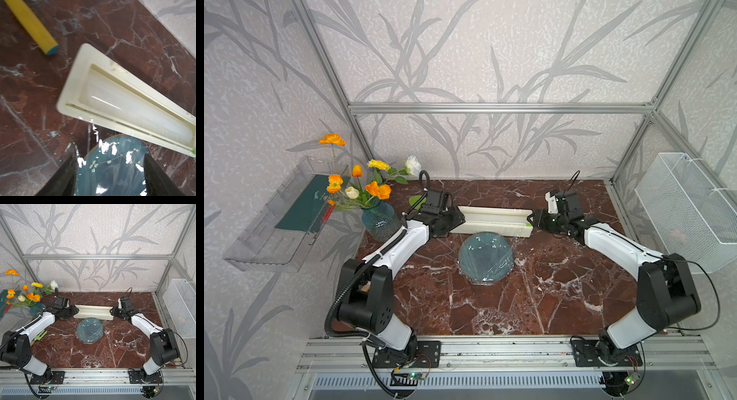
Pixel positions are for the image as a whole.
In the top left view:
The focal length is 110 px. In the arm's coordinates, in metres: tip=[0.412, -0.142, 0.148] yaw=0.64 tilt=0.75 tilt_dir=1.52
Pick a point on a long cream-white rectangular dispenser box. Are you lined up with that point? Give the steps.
Long cream-white rectangular dispenser box: at (123, 101)
Where the gripper would land, going straight down: (74, 131)
Error right in the picture ~ 0.062 m
Error up in the picture ~ 0.051 m
Picture right, in the arm's axes = (cos(yaw), sin(yaw)) = (cos(0.64), sin(0.64)) = (0.802, 0.597)
Picture up, in the arm's axes = (-sin(yaw), cos(yaw)) = (-0.597, 0.802)
Move = error right * picture right + error up * picture up = 0.062 * (0.802, 0.597) + 0.051 * (-0.597, 0.802) = (0.019, 0.078) m
Target = tip + move = (0.412, -0.142) + (0.019, 0.078) = (0.431, -0.064) m
Length of the move = sqrt(0.019**2 + 0.078**2) = 0.080 m
Lined up (within 0.02 m)? 0.080 >= 0.02, so no
